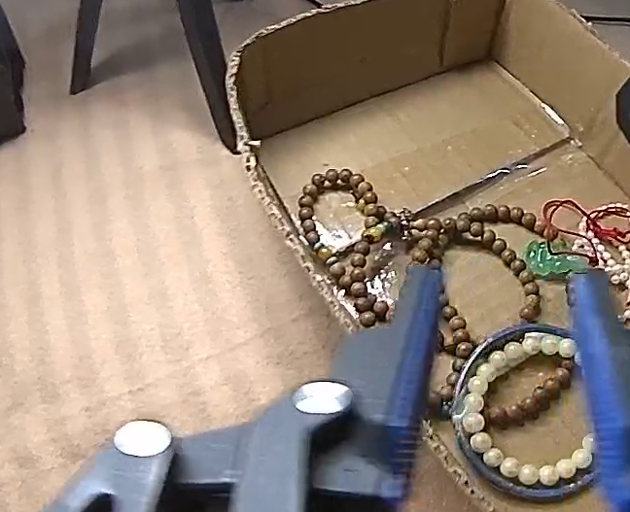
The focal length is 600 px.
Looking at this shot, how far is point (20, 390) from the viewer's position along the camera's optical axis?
0.805 feet

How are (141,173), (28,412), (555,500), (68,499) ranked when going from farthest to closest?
(141,173)
(28,412)
(555,500)
(68,499)

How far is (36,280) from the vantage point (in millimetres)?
273

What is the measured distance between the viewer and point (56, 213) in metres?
0.293

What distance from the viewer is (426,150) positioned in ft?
0.957

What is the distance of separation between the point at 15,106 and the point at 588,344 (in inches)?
12.78

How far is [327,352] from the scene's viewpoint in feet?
0.816

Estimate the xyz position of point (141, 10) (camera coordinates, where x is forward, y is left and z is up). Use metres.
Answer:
(0.374, 0.127, 0.156)

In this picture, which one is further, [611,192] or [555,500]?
[611,192]

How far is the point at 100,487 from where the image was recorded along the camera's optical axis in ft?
0.254

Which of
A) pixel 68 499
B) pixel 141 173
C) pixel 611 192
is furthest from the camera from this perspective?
pixel 141 173

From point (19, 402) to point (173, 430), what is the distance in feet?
0.249

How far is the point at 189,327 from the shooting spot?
0.848 ft

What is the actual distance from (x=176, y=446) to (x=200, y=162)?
236mm

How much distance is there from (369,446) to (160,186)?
9.49 inches

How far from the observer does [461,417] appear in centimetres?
21.4

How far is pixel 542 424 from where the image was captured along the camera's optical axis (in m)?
0.217

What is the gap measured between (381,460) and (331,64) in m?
0.240

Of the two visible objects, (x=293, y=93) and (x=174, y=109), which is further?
(x=174, y=109)

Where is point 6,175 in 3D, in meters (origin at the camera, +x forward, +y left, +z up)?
(0.308, 0.179, 0.034)

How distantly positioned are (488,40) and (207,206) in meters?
0.183

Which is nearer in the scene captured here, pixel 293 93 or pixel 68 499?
pixel 68 499

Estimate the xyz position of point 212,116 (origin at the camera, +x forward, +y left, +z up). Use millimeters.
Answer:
(307, 56, 70)
